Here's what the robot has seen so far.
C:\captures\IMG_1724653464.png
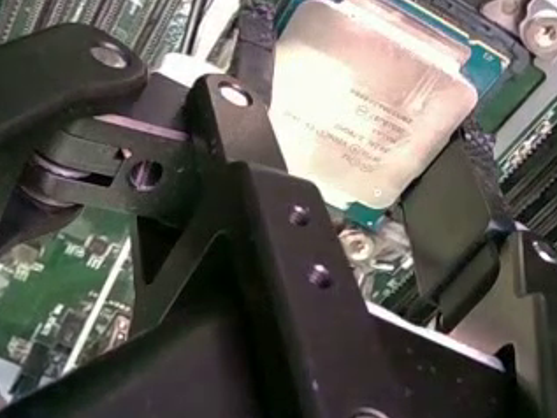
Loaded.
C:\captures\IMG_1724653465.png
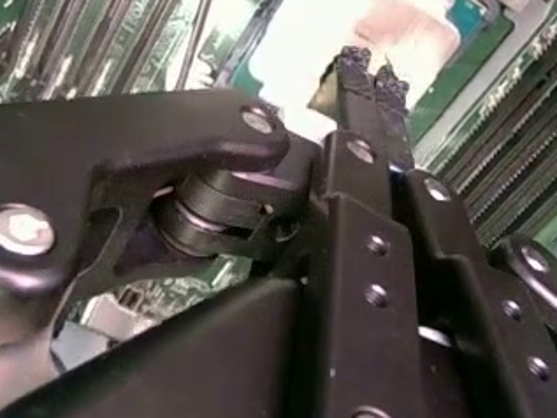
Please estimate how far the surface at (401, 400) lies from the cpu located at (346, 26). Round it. 12 cm
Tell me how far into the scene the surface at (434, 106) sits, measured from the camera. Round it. 19 cm
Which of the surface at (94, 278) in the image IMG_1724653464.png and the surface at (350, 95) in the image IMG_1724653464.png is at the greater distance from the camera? the surface at (94, 278) in the image IMG_1724653464.png
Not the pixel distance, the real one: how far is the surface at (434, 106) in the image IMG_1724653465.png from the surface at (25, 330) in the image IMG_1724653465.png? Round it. 14 cm
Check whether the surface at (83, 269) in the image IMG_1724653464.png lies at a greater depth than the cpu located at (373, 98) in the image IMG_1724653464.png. yes
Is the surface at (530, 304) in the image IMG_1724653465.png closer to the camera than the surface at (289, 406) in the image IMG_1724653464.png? no
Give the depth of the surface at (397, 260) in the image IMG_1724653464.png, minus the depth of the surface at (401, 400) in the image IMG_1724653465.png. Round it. 12 cm
